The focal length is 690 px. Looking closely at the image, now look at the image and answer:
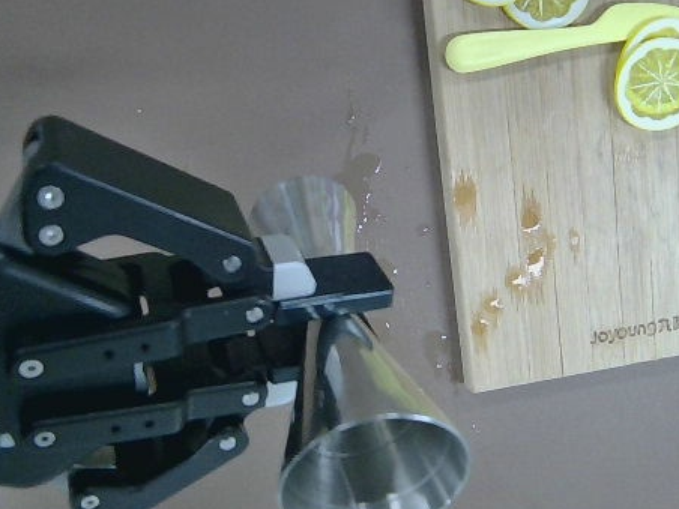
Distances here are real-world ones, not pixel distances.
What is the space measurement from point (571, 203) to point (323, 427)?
0.33m

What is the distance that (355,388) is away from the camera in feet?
0.57

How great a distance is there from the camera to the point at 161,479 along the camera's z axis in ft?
0.70

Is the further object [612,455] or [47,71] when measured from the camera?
[612,455]

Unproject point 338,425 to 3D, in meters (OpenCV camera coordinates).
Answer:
(0.000, 0.040, 0.161)

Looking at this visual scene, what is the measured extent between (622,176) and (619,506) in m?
0.25

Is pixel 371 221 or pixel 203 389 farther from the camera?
pixel 371 221

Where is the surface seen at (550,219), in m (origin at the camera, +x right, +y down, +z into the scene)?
(0.136, -0.022, 0.449)

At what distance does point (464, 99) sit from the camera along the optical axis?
426mm

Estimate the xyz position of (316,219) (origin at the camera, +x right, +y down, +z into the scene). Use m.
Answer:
(-0.008, -0.012, 0.239)

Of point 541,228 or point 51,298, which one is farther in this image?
point 541,228

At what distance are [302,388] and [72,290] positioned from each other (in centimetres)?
6.4

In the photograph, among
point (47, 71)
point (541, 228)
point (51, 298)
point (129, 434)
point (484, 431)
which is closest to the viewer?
point (51, 298)

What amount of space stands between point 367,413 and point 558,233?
1.059 ft

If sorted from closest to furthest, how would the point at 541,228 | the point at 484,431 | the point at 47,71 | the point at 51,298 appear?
the point at 51,298, the point at 47,71, the point at 541,228, the point at 484,431

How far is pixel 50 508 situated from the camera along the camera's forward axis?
0.45 m

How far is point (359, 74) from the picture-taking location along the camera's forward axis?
431 millimetres

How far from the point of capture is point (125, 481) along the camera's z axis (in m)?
0.21

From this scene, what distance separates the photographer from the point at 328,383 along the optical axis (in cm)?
17.8

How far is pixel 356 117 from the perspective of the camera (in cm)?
43.6

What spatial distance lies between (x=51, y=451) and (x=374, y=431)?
8.8 centimetres

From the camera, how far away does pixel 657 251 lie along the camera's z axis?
0.46m

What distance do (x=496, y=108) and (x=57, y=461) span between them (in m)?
0.33
